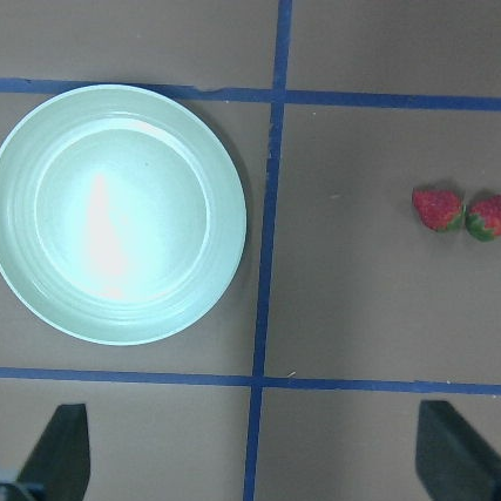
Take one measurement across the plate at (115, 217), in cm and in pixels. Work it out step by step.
True size ≈ 19.8 cm
Opposite edges: (115, 85), (115, 344)
Size in pixels = 344 − 85 = 259 px
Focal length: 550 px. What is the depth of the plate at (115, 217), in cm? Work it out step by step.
Depth = focal length × true size / size in pixels = 550 × 19.8 / 259 = 42.0 cm
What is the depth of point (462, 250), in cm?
44.6
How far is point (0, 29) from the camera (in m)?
0.402
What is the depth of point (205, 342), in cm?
46.8
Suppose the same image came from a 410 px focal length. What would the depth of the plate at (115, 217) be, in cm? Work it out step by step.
Depth = focal length × true size / size in pixels = 410 × 19.8 / 259 = 31.3 cm
